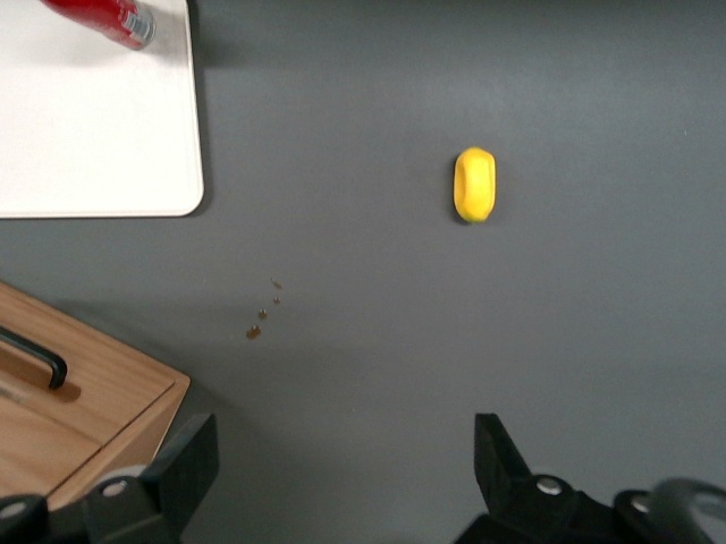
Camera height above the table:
53.7 centimeters.
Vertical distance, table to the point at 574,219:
0.0 centimeters.
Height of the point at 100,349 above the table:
3.8 centimeters.
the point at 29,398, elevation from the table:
15.7 centimeters.
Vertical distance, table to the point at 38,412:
16.7 centimeters.
